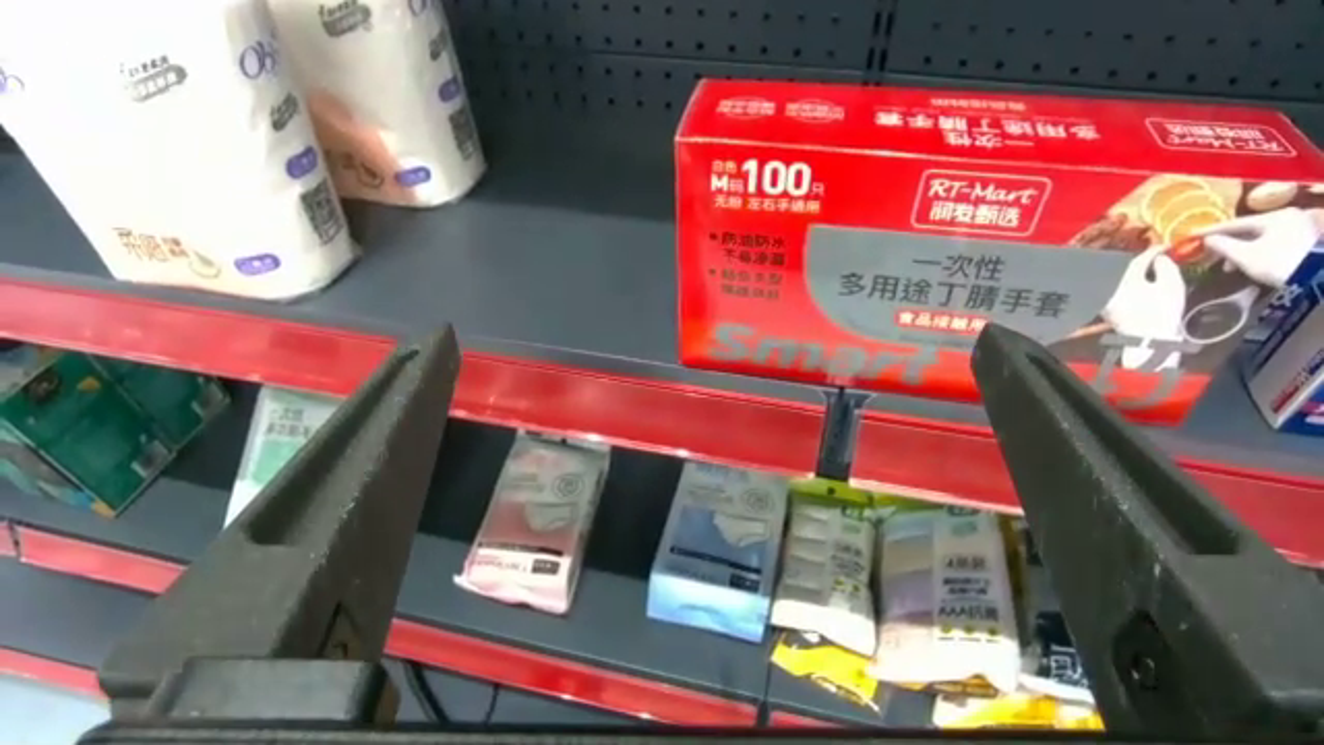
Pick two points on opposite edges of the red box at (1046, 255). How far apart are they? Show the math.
Actual span ≈ 23.2 cm
Opposite edges: (680, 236), (1289, 269)
Span in pixels = √((1289 - 680)² + (269 - 236)²) = 610 px
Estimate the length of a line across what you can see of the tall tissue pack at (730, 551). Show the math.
Actual span ≈ 11.4 cm
Opposite edges: (664, 538), (775, 561)
Span in pixels = √((775 - 664)² + (561 - 538)²) = 113 px
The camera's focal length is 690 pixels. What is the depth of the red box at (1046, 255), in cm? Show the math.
Distance from the camera = focal length × actual span / span in pixels = 690 × 23.2 / 610 = 26.2 cm
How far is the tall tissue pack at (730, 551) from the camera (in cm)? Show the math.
Distance from the camera = focal length × actual span / span in pixels = 690 × 11.4 / 113 = 69.6 cm
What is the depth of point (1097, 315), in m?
0.28
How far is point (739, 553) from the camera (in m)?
0.69
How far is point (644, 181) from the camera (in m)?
0.50
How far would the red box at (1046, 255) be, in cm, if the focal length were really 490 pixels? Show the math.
Distance from the camera = focal length × actual span / span in pixels = 490 × 23.2 / 610 = 18.6 cm
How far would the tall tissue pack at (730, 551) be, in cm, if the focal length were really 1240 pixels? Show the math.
Distance from the camera = focal length × actual span / span in pixels = 1240 × 11.4 / 113 = 125.1 cm
